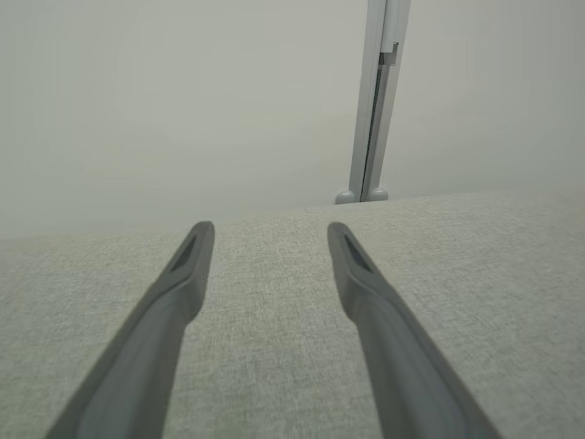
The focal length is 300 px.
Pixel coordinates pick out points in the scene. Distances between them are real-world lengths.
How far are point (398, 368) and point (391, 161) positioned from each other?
588 mm

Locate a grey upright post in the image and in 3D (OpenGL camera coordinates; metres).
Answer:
(375, 104), at (0.153, 0.214, -0.553)

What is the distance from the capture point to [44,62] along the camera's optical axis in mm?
409

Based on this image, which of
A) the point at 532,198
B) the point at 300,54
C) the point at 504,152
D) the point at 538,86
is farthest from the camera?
the point at 504,152

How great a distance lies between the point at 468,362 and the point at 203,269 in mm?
124

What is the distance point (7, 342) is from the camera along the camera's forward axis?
144 millimetres

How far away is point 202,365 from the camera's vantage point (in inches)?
5.28

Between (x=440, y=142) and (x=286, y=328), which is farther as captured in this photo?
(x=440, y=142)

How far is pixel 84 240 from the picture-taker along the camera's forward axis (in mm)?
243

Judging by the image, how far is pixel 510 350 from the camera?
140 mm

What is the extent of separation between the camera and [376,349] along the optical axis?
6.8 cm

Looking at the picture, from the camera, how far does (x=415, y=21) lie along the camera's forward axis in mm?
478

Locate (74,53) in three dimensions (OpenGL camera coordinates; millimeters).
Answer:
(-325, 247, -412)

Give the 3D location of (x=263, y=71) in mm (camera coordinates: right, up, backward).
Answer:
(-47, 240, -474)

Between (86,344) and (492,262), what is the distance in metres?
0.24

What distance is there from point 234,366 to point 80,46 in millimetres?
512

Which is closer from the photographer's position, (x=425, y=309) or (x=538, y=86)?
(x=425, y=309)

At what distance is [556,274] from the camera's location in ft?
0.62
